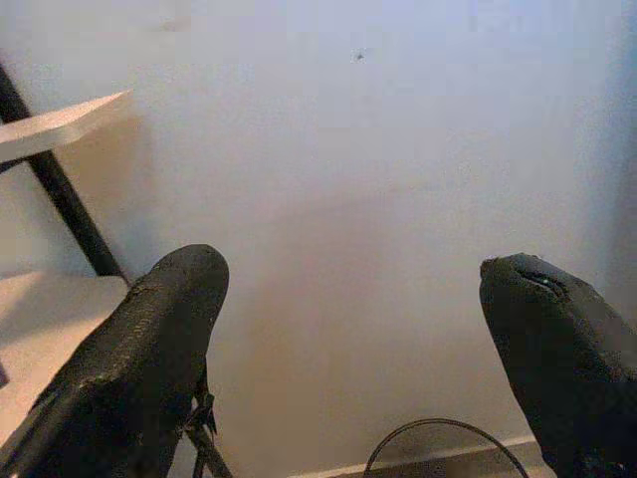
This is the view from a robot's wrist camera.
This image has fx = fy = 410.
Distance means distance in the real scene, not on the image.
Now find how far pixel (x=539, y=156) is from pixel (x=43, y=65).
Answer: Straight line: 22.3 inches.
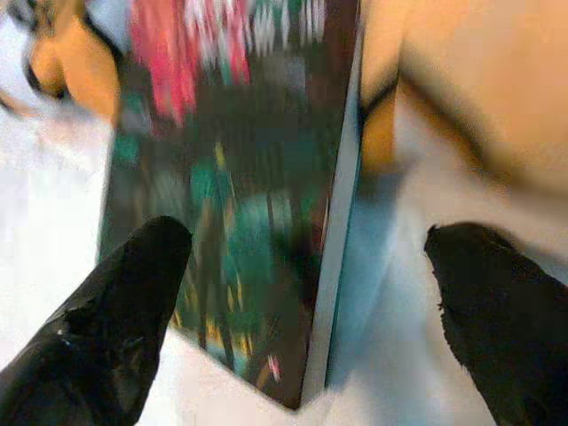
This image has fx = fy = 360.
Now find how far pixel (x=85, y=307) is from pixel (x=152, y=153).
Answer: Straight line: 4.3 inches.
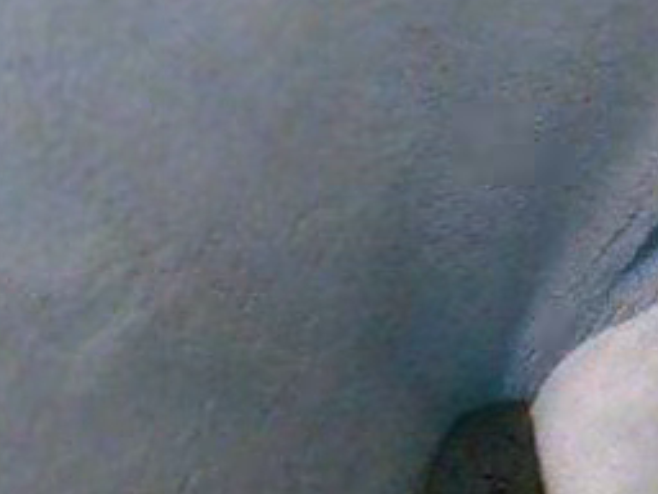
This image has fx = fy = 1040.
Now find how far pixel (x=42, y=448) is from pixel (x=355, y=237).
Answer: Straight line: 1.1 inches.
